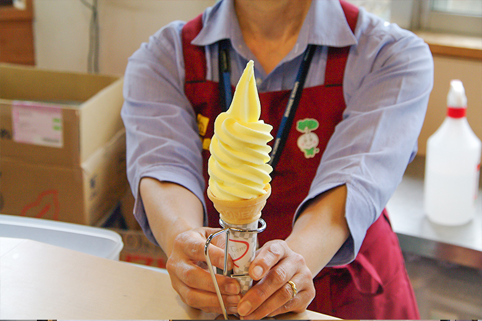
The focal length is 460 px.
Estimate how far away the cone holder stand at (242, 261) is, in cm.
60.3
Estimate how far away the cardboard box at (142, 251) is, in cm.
139.6
